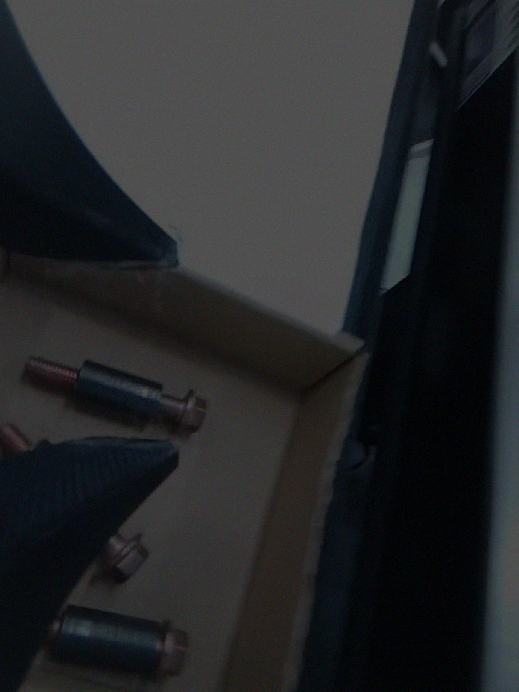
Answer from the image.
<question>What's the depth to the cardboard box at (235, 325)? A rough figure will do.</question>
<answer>258 mm or so.</answer>
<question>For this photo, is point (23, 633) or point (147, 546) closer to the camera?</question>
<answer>Point (23, 633) is closer.</answer>
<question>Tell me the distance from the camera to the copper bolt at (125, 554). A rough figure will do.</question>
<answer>Roughly 219 mm.</answer>
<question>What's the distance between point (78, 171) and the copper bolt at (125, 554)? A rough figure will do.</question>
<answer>Roughly 185 mm in a straight line.</answer>
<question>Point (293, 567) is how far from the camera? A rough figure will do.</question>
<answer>Around 225 mm.</answer>
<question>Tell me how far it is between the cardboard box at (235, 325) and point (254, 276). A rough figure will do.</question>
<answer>roughly 67 mm</answer>
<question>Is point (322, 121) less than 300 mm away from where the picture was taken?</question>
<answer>no</answer>
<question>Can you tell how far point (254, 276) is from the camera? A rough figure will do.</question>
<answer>It's about 316 mm away.</answer>
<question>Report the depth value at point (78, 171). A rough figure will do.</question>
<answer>Close to 74 mm.</answer>
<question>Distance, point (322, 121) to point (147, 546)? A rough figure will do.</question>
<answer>About 315 mm apart.</answer>
